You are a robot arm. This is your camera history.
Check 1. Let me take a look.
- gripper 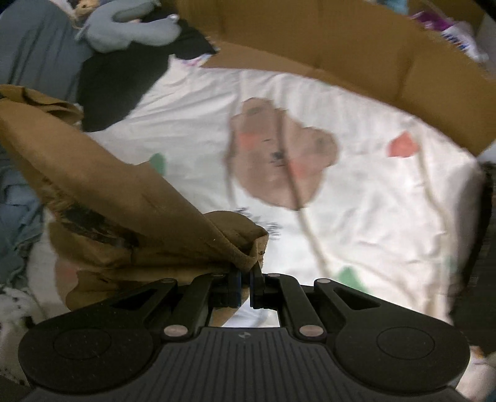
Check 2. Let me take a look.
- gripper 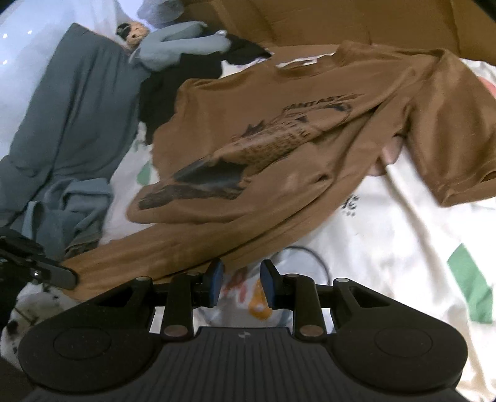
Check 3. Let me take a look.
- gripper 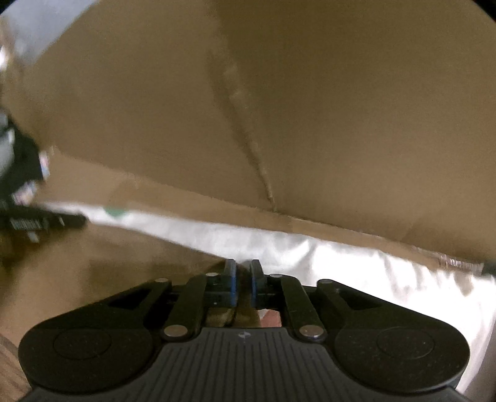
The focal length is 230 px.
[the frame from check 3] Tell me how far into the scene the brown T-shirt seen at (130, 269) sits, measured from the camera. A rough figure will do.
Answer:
I'd say 0.14 m.
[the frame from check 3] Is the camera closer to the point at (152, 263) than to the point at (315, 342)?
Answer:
nope
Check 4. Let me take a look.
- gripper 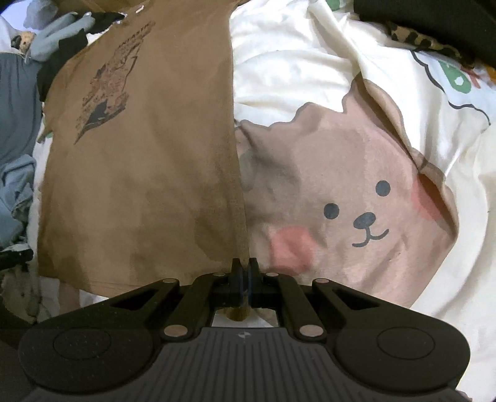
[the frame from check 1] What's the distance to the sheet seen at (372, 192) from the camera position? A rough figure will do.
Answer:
The camera is 0.32 m from the sheet seen at (372, 192).
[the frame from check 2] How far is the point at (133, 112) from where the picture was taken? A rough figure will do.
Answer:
0.57 m or so.
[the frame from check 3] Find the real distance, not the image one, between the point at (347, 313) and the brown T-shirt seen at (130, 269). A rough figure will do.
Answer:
I get 0.14 m.
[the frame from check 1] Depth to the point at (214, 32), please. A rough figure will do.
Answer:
It's roughly 0.52 m from the lens.
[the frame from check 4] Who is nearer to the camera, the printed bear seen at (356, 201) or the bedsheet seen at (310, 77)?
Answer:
The printed bear sits closer.
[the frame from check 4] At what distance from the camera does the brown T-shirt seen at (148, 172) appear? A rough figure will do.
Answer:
Estimated at 0.18 m.
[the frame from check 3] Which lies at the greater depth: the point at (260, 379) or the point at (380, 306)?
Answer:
The point at (380, 306), I'd say.
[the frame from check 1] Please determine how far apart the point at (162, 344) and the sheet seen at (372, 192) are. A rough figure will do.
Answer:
Around 0.36 m.
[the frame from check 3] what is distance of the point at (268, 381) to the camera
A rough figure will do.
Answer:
Roughly 0.04 m from the viewpoint.
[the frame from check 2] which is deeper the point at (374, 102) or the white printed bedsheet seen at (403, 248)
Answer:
Probably the point at (374, 102).
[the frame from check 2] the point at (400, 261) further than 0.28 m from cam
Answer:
nope
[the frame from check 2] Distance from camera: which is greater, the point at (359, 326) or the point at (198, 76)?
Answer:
My answer is the point at (198, 76).
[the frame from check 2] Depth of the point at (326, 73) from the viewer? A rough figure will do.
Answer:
0.30 m or so.
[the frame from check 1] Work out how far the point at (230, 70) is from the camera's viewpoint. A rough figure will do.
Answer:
I'd say 0.45 m.
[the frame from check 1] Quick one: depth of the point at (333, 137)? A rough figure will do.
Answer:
About 0.36 m.
